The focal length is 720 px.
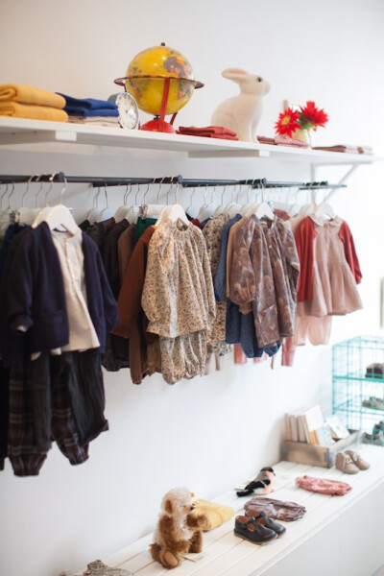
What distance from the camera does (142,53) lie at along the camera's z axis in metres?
2.43

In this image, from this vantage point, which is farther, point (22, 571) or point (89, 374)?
point (22, 571)

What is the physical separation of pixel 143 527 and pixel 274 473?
29.4 inches

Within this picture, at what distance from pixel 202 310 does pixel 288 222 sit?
3.14ft

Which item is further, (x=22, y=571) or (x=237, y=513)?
(x=237, y=513)

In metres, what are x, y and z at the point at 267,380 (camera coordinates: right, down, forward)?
(0.38, 0.47, 3.60)

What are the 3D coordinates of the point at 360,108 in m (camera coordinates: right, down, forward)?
(0.98, -1.04, 4.15)

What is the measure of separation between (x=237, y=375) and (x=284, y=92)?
1.43 m

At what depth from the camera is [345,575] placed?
3074mm

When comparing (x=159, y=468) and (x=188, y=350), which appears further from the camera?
(x=159, y=468)

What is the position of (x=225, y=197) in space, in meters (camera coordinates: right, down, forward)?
(0.15, -0.41, 3.23)

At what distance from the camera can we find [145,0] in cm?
282

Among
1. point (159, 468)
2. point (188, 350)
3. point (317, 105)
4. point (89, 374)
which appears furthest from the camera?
point (317, 105)

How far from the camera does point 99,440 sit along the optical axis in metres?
2.71

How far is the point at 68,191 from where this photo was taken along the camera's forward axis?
2.53m

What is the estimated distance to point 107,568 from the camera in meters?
2.54

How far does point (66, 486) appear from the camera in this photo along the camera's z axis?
2611 mm

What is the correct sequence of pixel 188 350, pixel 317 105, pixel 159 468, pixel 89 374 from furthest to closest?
1. pixel 317 105
2. pixel 159 468
3. pixel 188 350
4. pixel 89 374

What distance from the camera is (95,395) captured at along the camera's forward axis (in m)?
2.05

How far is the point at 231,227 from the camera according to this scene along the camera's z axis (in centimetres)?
271

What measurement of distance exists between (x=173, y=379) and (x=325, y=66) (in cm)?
229

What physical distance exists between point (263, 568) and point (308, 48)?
257 centimetres

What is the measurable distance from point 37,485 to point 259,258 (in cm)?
115
